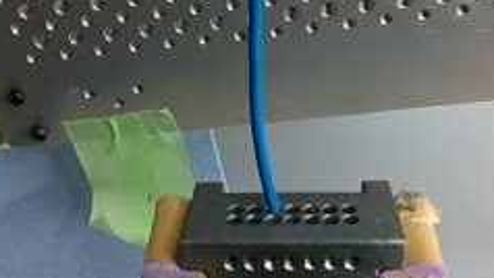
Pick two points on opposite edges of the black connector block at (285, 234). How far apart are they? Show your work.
Real size ≈ 3.9 cm
Opposite edges: (181, 236), (401, 233)
Size in the image = √((401 - 181)² + (236 - 233)²) = 220 px
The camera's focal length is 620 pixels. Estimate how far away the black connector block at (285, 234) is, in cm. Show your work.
Depth = focal length × real size / size in the image = 620 × 3.9 / 220 = 11.0 cm
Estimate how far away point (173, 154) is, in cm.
40.1
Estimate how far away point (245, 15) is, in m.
0.334
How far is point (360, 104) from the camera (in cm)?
37.6
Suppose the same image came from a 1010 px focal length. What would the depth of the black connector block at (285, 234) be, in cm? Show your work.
Depth = focal length × real size / size in the image = 1010 × 3.9 / 220 = 17.9 cm
